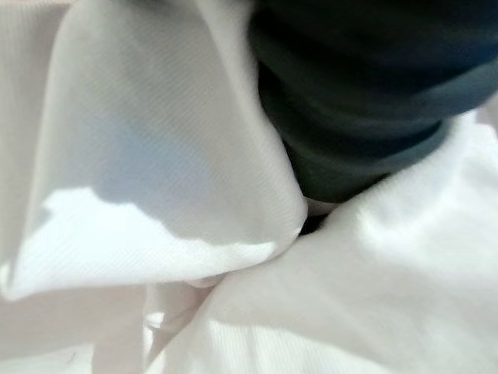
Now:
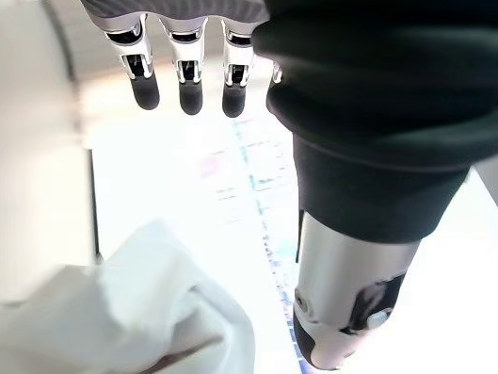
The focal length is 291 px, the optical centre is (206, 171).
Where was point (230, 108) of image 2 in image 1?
moved
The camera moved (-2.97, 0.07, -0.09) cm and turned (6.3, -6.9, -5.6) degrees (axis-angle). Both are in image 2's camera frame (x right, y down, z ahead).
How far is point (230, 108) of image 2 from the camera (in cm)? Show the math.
In image 1: it moved, so can't triangulate
Estimated depth ≈ 18.8 cm
